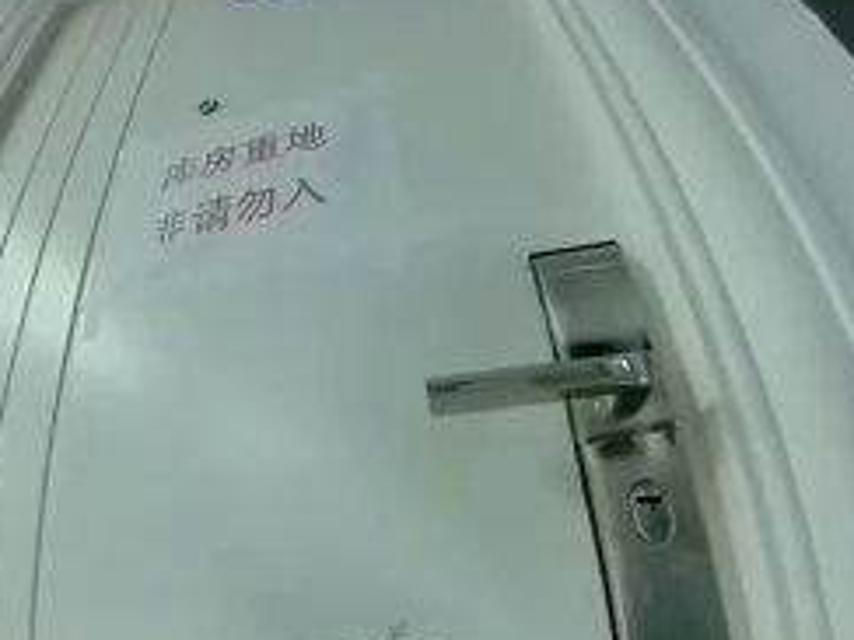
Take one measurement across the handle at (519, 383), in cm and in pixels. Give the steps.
Real size ≈ 12.9 cm
Edges: (428, 387), (651, 378)
Apparent size = √((651 - 428)² + (387 - 378)²) = 223 px
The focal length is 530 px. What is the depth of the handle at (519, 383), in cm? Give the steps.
Depth = focal length · real size / apparent size = 530 · 12.9 / 223 = 30.7 cm
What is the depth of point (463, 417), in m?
0.365
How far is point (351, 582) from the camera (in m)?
0.333
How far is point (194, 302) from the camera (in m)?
0.450
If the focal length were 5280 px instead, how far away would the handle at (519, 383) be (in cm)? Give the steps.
Depth = focal length · real size / apparent size = 5280 · 12.9 / 223 = 305.4 cm
